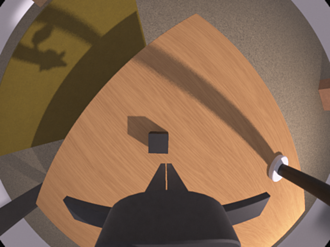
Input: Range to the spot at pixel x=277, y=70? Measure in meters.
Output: ~0.874 m
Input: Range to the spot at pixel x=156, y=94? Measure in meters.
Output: ~0.265 m
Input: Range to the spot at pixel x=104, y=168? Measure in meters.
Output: ~0.274 m
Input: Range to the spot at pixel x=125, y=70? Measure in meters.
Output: ~0.261 m
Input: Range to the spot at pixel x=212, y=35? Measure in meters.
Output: ~0.257 m
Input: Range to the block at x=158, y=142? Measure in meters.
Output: ~0.233 m
